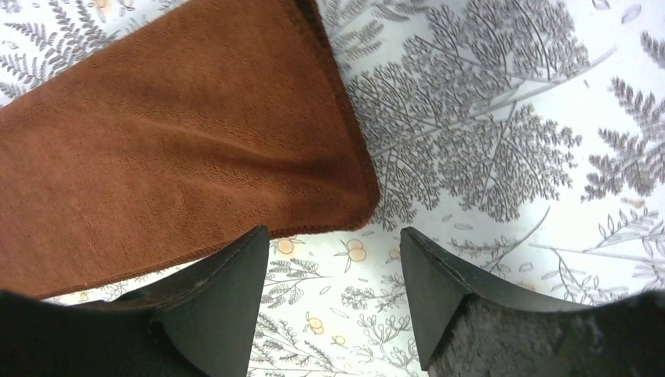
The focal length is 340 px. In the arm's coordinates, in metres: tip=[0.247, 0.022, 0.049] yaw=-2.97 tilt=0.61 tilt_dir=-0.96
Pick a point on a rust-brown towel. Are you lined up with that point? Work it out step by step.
Rust-brown towel: at (187, 141)
Going straight down, the gripper lands at: (355, 200)
Offset right in the picture ≈ -0.108 m
Offset up in the picture ≈ 0.027 m
Picture right, in the arm's axes = (cos(yaw), sin(yaw)) = (cos(-2.97), sin(-2.97)) = (-0.985, -0.171)
Picture up, in the arm's axes = (-sin(yaw), cos(yaw)) = (0.171, -0.985)
Move = offset right · picture right + offset up · picture up = -0.108 · (-0.985, -0.171) + 0.027 · (0.171, -0.985) = (0.111, -0.008) m
Target = tip + move = (0.247, 0.022) + (0.111, -0.008) = (0.358, 0.014) m
Length of the move = √(0.111² + (-0.008)²) = 0.111 m
Lined up (within 0.02 m)? 0.111 ≥ 0.02, so no
